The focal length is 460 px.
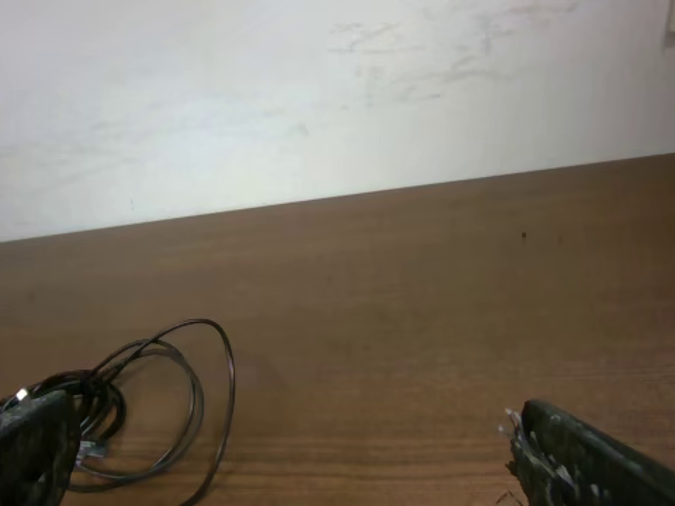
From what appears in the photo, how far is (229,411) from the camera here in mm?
321

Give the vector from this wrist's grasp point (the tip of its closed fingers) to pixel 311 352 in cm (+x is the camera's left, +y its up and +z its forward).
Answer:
(1.4, -4.5, 27.0)

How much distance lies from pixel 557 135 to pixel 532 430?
22.97 inches

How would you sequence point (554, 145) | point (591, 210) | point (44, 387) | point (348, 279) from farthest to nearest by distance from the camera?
point (554, 145), point (591, 210), point (348, 279), point (44, 387)

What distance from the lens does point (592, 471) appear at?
74 mm

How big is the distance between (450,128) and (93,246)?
1.651 feet

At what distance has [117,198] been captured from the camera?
2.100ft

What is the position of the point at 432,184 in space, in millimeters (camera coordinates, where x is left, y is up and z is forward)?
(-125, 91, 620)

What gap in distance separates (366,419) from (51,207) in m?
0.591

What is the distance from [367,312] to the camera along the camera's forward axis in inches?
15.70

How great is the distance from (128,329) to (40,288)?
188 millimetres

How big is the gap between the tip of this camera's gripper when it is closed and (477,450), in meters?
0.216

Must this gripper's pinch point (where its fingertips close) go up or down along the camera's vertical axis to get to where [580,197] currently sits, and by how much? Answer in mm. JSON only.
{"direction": "up", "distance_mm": 97}

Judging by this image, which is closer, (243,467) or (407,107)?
(243,467)

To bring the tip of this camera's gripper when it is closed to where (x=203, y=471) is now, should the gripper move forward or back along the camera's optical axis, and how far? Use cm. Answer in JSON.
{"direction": "forward", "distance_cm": 18.7}

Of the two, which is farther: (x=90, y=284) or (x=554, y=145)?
(x=554, y=145)

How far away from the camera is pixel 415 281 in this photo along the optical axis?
429 millimetres

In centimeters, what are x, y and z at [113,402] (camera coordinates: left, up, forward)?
(17.4, -11.6, 34.0)

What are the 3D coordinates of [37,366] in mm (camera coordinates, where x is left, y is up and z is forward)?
(275, -104, 394)

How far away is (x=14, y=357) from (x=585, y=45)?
69.2cm

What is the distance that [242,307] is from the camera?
17.01 inches

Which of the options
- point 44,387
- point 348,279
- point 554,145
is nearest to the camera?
point 44,387

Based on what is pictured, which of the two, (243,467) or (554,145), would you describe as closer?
(243,467)

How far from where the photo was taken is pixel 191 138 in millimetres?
594

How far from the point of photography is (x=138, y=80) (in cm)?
55.5

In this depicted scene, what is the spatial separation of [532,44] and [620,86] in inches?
4.78

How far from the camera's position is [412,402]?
1.017 feet
